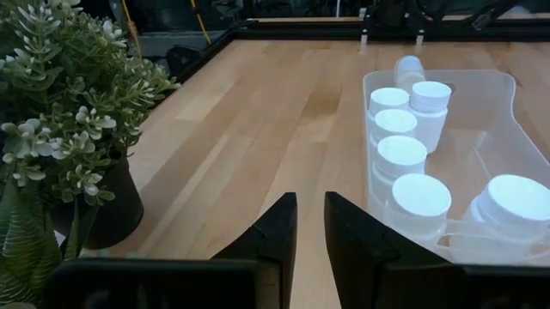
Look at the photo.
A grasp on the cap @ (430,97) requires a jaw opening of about 0.04 metres.
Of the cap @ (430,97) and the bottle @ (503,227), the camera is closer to the bottle.
